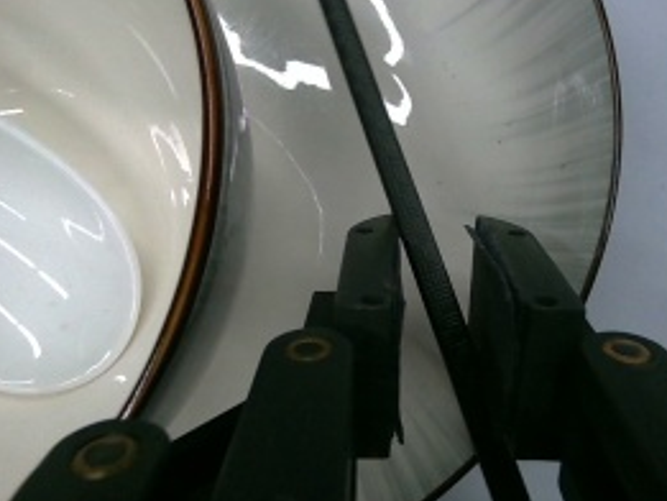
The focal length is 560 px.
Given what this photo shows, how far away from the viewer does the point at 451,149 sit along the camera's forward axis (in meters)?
0.130

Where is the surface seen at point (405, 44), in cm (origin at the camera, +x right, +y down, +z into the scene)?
(1.7, -5.0, 13.2)

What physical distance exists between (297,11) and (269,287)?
0.067 metres

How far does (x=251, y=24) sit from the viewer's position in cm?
13.6

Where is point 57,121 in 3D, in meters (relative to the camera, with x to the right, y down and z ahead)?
(-0.056, -0.026, 0.118)

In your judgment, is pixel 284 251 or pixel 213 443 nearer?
pixel 213 443

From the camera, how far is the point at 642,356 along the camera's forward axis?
66 millimetres

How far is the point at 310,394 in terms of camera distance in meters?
0.064

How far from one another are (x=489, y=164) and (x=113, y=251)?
8.3 cm

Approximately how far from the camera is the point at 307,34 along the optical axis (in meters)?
0.135

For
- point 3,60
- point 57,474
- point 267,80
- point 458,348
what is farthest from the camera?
point 267,80

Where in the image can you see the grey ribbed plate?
(509, 90)

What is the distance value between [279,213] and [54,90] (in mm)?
52

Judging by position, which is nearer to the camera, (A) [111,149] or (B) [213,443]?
(B) [213,443]

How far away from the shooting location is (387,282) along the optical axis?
8.2 cm

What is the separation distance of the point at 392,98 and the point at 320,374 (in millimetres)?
86

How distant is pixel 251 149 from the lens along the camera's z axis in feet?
0.441

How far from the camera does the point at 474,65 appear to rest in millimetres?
126
